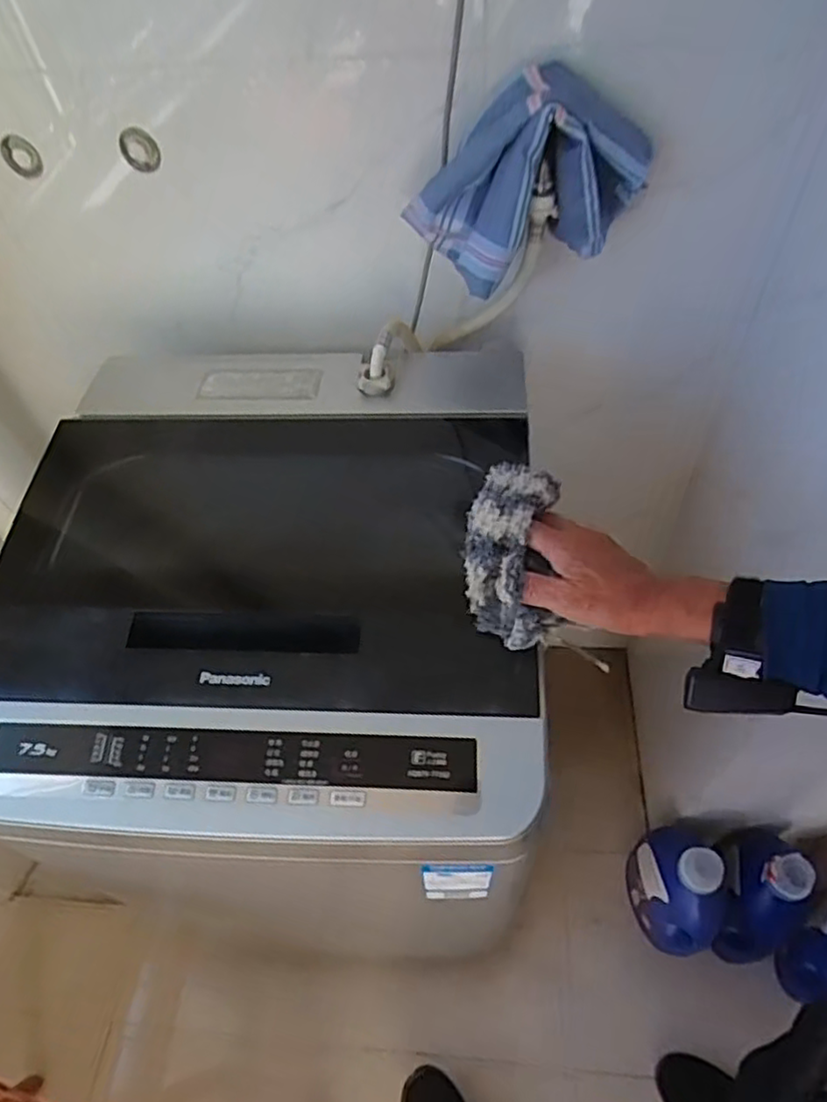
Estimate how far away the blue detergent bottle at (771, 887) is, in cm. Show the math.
Endpoints: (755, 827), (755, 962)
True span ≈ 21.6 cm
Span in pixels = 962 - 827 = 135 px
Focal length ≈ 670 px
Distance = focal length × true span / span in pixels = 670 × 21.6 / 135 = 107.2 cm
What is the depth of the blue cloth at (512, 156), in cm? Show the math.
Endpoints: (619, 110), (469, 292)
True span ≈ 24.4 cm
Span in pixels = √((619 - 469)² + (292 - 110)²) = 236 px
Distance = focal length × true span / span in pixels = 670 × 24.4 / 236 = 69.3 cm
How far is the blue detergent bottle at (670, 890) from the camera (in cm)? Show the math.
Endpoints: (676, 824), (676, 957)
True span ≈ 22.1 cm
Span in pixels = 957 - 824 = 133 px
Distance = focal length × true span / span in pixels = 670 × 22.1 / 133 = 111.3 cm
